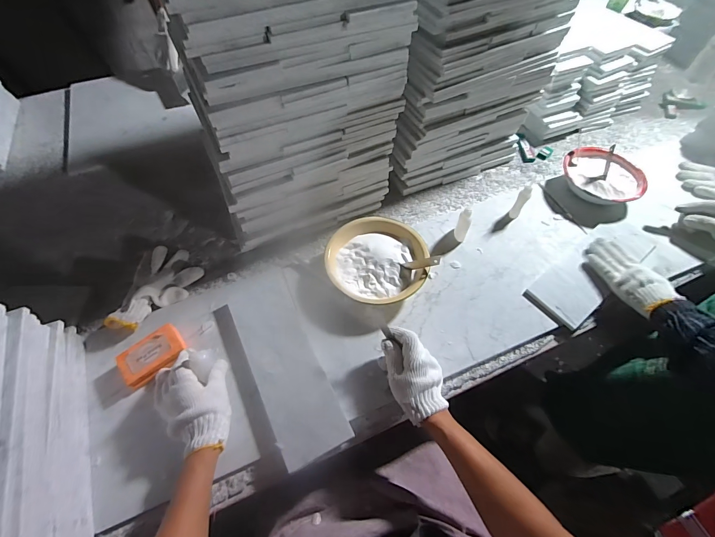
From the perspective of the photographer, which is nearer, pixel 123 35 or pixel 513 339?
pixel 513 339

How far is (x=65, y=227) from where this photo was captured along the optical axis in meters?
0.742

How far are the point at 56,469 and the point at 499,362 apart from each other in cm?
64.4

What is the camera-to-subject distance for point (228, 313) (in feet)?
1.979

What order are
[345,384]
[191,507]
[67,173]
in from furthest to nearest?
[67,173] > [345,384] > [191,507]

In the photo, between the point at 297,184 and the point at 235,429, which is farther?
the point at 297,184

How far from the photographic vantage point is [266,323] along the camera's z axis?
579 millimetres

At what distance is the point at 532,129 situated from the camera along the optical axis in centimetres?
88.0

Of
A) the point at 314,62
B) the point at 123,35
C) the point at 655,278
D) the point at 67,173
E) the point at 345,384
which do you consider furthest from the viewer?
the point at 123,35

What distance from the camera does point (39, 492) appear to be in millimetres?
396

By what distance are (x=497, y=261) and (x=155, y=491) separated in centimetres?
67.6

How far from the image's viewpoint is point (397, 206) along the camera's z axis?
76.6 centimetres

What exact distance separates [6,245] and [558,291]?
3.580ft

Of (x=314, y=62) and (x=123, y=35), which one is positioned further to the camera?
(x=123, y=35)

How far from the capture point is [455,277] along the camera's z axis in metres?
0.655

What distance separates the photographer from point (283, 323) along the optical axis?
0.585m

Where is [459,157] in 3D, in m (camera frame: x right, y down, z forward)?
(0.228, -0.249, 0.773)

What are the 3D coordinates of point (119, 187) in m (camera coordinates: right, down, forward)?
(-0.558, -0.190, 0.810)

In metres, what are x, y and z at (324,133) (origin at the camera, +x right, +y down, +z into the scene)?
(-0.054, -0.220, 0.560)

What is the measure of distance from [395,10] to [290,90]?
183mm

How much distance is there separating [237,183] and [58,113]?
86.8 cm

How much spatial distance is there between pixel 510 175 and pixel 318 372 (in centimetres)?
65.3

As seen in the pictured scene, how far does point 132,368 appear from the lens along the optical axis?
538 mm
